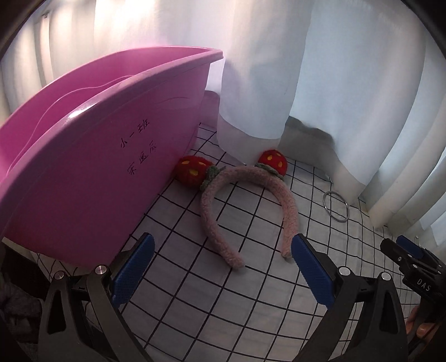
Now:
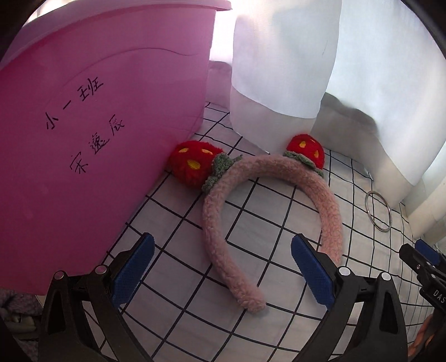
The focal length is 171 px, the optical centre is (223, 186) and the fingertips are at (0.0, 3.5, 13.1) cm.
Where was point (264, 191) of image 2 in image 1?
[241, 191]
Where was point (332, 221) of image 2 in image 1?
[290, 210]
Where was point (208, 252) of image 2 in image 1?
[205, 229]
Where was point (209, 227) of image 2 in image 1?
[205, 212]
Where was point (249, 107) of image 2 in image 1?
[231, 131]
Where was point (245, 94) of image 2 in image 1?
[228, 121]
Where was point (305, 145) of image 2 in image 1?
[272, 158]
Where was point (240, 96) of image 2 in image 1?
[225, 123]
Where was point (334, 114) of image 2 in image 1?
[297, 132]
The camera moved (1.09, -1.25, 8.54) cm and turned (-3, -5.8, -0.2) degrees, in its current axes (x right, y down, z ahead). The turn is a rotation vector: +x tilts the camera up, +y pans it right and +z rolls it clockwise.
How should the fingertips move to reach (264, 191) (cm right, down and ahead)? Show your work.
In image 1: (241, 191)
Lens distortion: small
With the camera's turn undone = (241, 191) rotated by (3, 5.8, 0.2) degrees = (259, 182)
Disparity in y = 182 - 191 = -9 px, too small to triangulate
Estimated depth ≈ 20.0 cm
Right of the camera = (x - centre x) * depth / focal length = (264 - 223) * 20.0 / 171 = 4.8 cm
Down from the camera = (y - centre y) * depth / focal length = (191 - 186) * 20.0 / 171 = 0.6 cm
Offset = (right, down, depth) - fingertips = (4.8, 0.6, 20.0) - (0.0, 3.5, 13.1) = (4.8, -2.9, 6.9) cm
Between the fingers? no
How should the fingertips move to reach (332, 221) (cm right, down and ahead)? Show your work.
In image 1: (290, 210)
Lens distortion: too large to triangulate
Estimated depth ≈ 15.5 cm
Right of the camera ≈ 11.8 cm
Down from the camera ≈ 3.8 cm
Offset = (right, down, depth) - fingertips = (11.8, 3.8, 15.5) - (0.0, 3.5, 13.1) = (11.8, 0.3, 2.4) cm
Between the fingers? no
